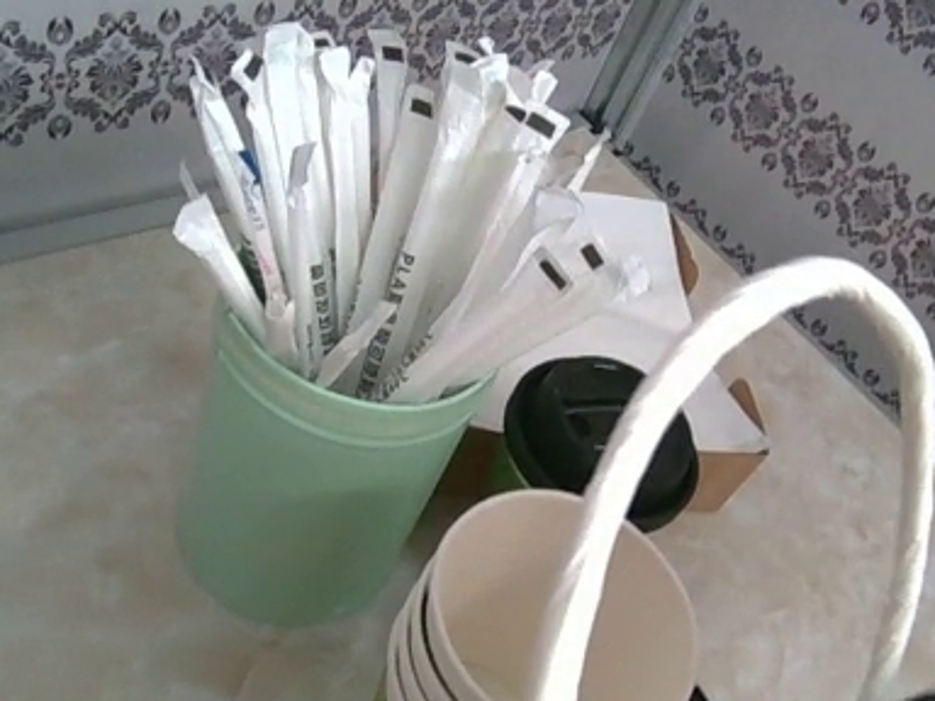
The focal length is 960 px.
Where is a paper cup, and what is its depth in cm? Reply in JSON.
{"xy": [490, 578], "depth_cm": 32.7}
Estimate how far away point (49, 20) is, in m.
0.461
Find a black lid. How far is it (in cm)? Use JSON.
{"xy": [566, 405], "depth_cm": 40.1}
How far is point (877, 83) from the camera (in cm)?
69.9
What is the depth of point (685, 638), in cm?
30.3
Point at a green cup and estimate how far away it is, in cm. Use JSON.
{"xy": [312, 480], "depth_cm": 34.6}
